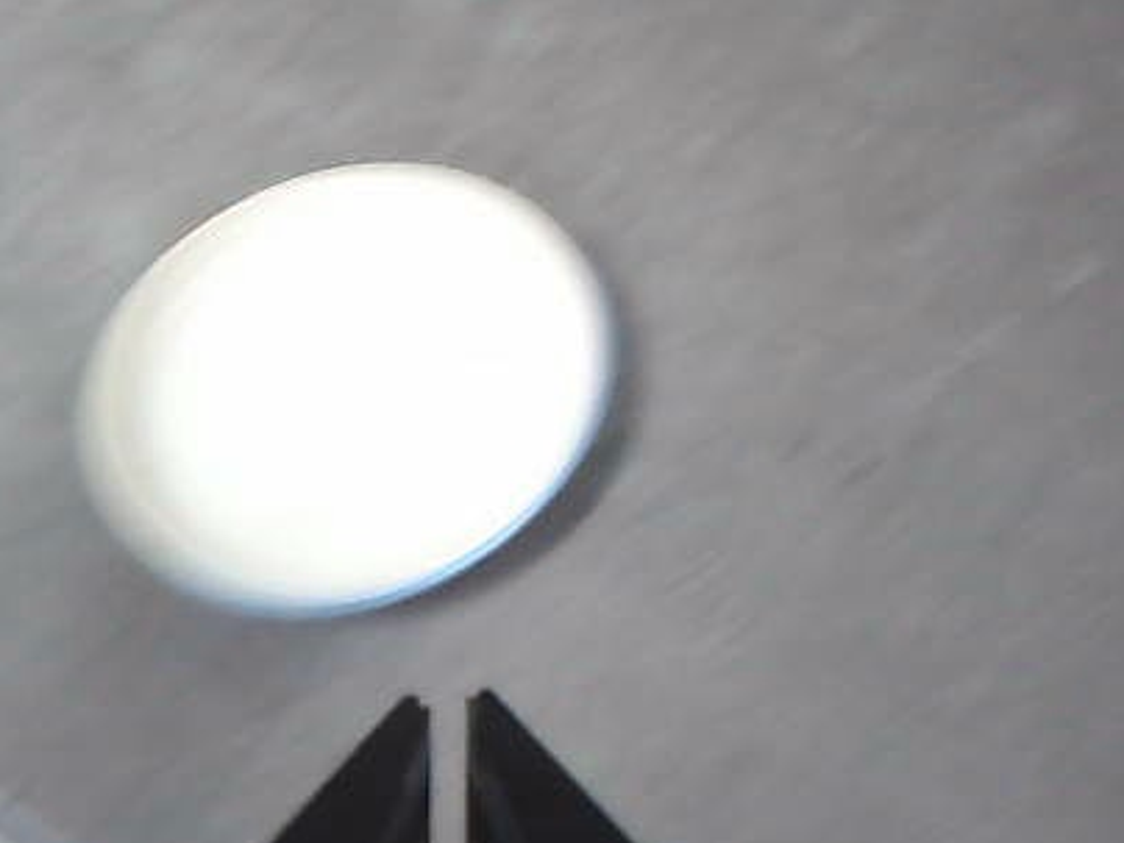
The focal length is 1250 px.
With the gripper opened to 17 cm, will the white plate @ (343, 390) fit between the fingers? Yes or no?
no
